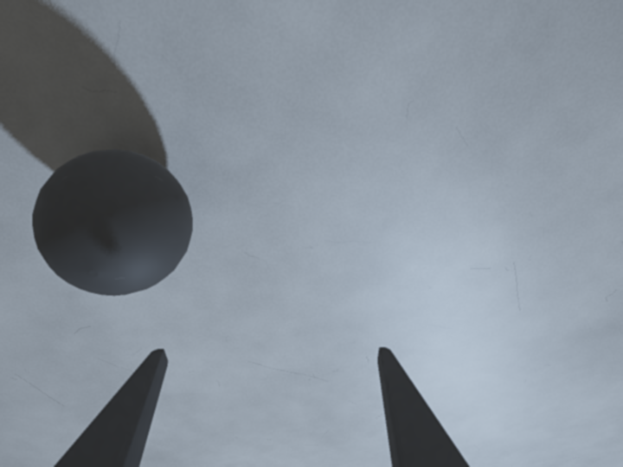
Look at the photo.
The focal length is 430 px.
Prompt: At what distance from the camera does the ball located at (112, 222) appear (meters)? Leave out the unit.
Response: 0.108

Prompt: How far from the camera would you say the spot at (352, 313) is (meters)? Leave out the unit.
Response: 0.192

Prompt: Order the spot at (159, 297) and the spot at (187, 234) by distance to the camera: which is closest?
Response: spot at (187, 234)

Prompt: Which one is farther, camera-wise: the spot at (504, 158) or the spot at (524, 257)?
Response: spot at (524, 257)

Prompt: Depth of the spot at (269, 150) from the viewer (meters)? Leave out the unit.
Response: 0.139

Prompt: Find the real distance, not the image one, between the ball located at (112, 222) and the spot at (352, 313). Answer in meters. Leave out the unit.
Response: 0.115

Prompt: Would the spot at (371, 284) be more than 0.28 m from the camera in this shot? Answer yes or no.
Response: No

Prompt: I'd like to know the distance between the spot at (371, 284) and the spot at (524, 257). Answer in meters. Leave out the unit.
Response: 0.063

